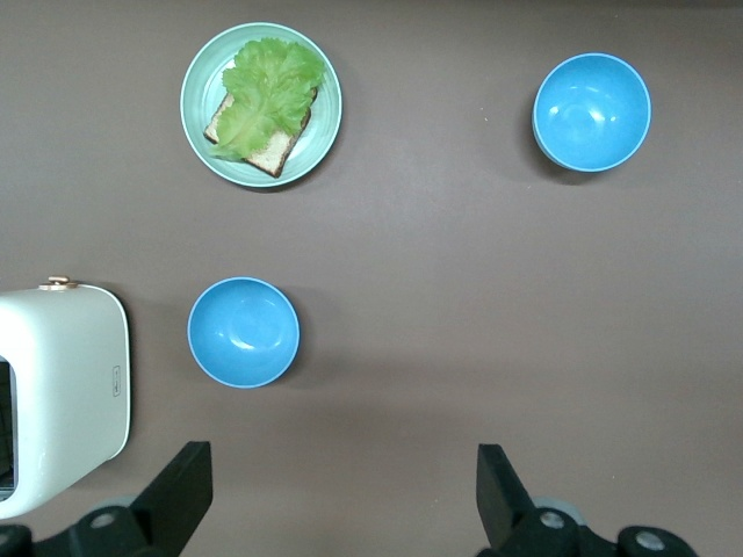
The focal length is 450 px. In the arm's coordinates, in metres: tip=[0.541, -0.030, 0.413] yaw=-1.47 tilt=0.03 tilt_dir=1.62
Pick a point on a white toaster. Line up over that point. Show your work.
White toaster: pixel (58, 396)
Going straight down, the gripper lands at: (378, 303)
Error right in the image: about -0.330 m
Error up in the image: about -0.074 m
Image right, in the arm's axes = (cos(yaw), sin(yaw)) = (cos(-1.47), sin(-1.47)) = (0.101, -0.995)
Image up, in the arm's axes = (-sin(yaw), cos(yaw)) = (0.995, 0.101)
Move = error right * image right + error up * image up = -0.330 * (0.101, -0.995) + (-0.074) * (0.995, 0.101) = (-0.107, 0.321) m
New position = tip + move = (0.541, -0.030) + (-0.107, 0.321) = (0.434, 0.291) m
Length of the move = sqrt((-0.107)^2 + 0.321^2) = 0.338 m
Lined up to begin with (within 0.02 m)? 0.338 >= 0.02, so no
